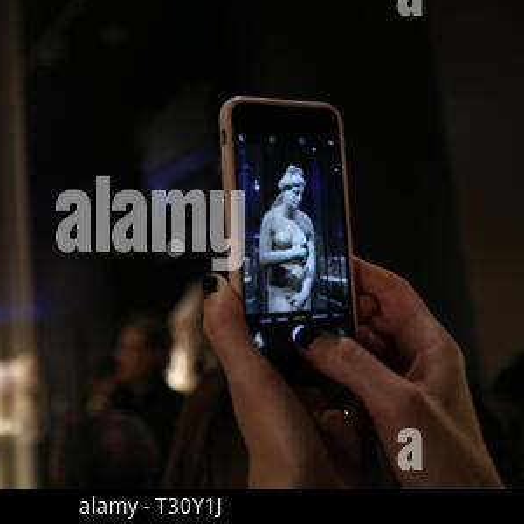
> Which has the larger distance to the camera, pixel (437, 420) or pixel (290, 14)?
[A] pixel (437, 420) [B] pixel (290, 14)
[B]
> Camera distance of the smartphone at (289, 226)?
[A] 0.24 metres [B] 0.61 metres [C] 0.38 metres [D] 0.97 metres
[C]
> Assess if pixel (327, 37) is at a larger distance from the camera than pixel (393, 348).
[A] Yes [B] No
[A]
